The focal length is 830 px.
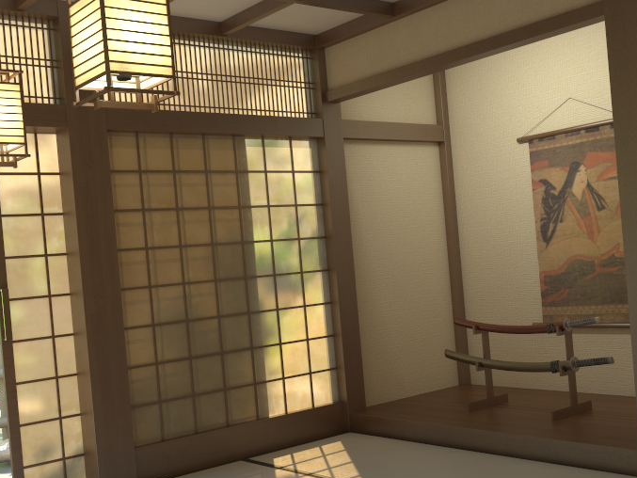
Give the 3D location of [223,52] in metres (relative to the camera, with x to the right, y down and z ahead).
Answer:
(-0.67, -1.31, 5.88)

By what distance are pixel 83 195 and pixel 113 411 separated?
1.33m

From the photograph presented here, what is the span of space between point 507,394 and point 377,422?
101 cm

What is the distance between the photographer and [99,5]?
2.32 m

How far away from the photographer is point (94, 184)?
5.06m

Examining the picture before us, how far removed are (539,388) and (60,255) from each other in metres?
3.86

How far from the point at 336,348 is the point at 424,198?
1.60m

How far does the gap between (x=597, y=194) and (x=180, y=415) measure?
11.1 ft

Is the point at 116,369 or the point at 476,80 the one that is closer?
the point at 116,369

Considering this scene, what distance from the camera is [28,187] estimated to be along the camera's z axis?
16.4 ft

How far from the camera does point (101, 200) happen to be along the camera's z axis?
5.08 metres

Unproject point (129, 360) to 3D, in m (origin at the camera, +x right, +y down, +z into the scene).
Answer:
(-1.20, 0.77, 5.22)

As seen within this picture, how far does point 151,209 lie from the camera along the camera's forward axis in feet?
17.7

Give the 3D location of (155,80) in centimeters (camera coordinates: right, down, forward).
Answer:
(-49, -48, 252)

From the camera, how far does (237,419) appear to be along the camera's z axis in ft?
18.7

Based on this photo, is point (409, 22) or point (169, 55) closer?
point (169, 55)

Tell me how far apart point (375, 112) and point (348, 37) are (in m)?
0.85

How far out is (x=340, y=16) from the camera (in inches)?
233

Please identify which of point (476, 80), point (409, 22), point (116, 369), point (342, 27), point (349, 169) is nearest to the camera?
point (116, 369)

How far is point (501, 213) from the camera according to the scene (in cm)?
688

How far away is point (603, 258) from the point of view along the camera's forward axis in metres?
6.19

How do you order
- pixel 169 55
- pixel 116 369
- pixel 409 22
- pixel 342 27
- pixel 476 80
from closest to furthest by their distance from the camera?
pixel 169 55 < pixel 116 369 < pixel 409 22 < pixel 342 27 < pixel 476 80

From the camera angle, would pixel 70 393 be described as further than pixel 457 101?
No
